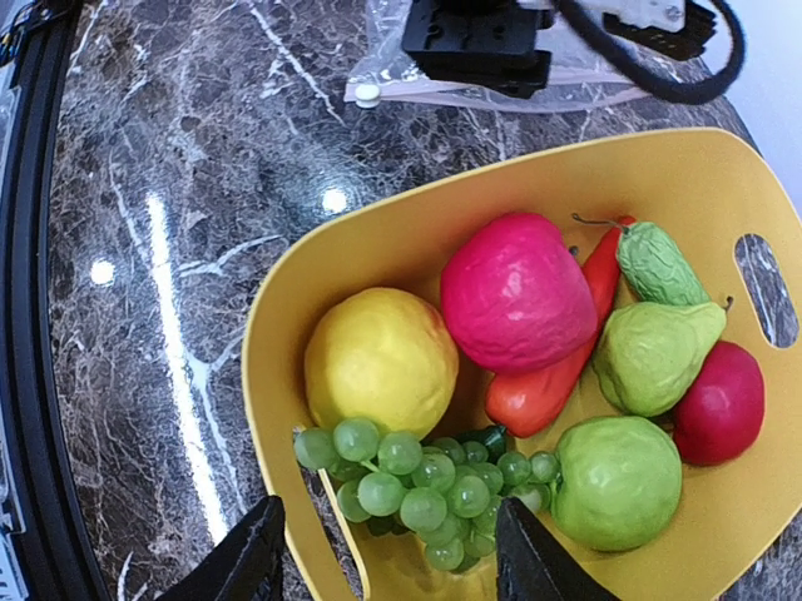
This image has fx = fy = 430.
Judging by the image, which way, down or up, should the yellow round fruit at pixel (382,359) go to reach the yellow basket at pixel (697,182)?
Up
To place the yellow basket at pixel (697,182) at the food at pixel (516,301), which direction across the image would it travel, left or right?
Left
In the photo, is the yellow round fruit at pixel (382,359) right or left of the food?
Left
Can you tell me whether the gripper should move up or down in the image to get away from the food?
Down
